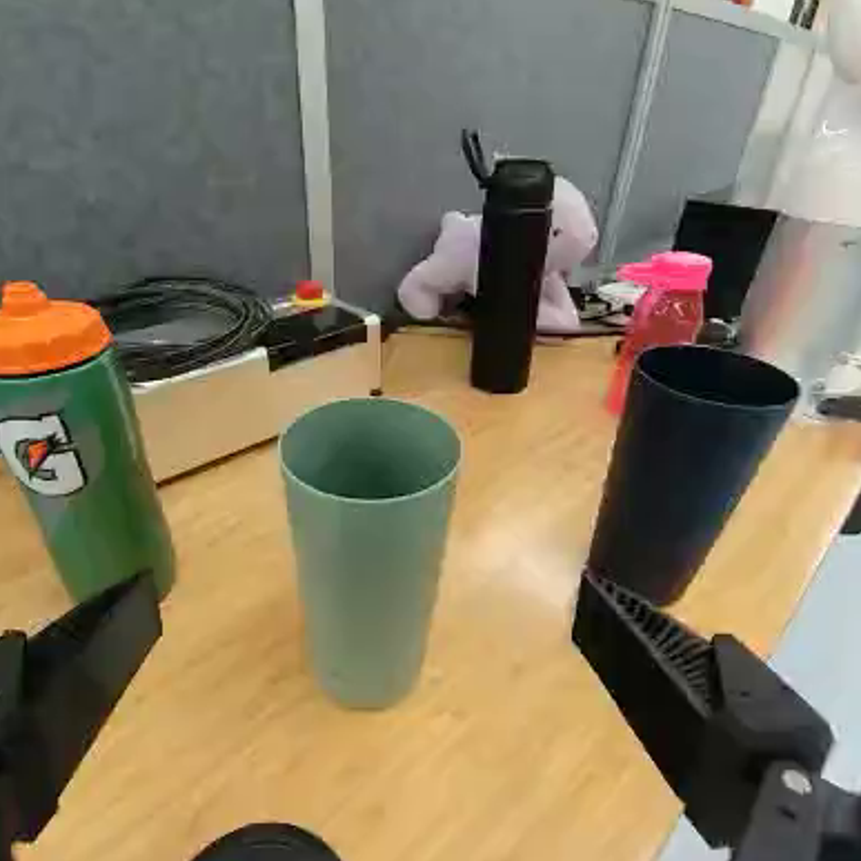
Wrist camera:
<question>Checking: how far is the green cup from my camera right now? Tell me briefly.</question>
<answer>Estimated at 232 mm.</answer>
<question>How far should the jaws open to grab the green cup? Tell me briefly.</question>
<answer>Around 73 mm across.</answer>
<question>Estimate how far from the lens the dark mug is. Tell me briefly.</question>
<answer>About 311 mm.</answer>
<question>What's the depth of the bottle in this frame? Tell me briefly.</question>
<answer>Close to 300 mm.</answer>
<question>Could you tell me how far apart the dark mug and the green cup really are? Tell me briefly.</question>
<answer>202 mm</answer>
